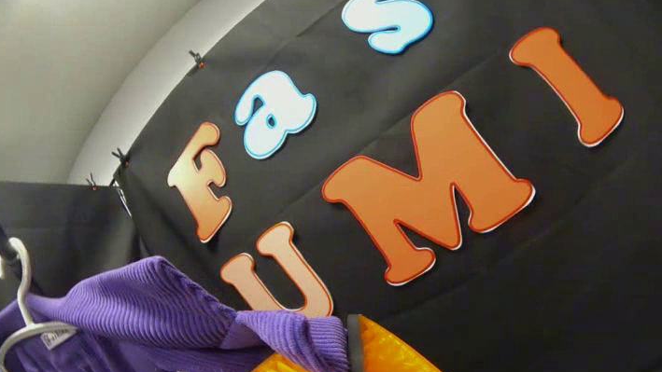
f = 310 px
(1) what is distance of the point at (x=414, y=32) to the camera
(in cm) Leave out the unit.
Solution: 64
(2) What's the depth to the point at (x=434, y=33), in cm? Leave out the unit.
Solution: 62
(3) How far off is the point at (x=469, y=252) from whoever took this picture, in cm? Leave out the unit.
Solution: 55
(4) Distance between the point at (x=251, y=184) and the point at (x=434, y=33) please
(in cm) Leave out the unit.
Solution: 64
(5) Check whether the distance from the camera to the point at (x=475, y=294) exceeds 90 centimeters. (yes/no)
Solution: no
(6) depth from camera for the point at (x=503, y=334)
(in cm) Leave out the unit.
Solution: 52
(7) What is the true 3D distance from the point at (x=475, y=294) to the point at (x=414, y=32), in cm? Leave out the unit.
Solution: 71
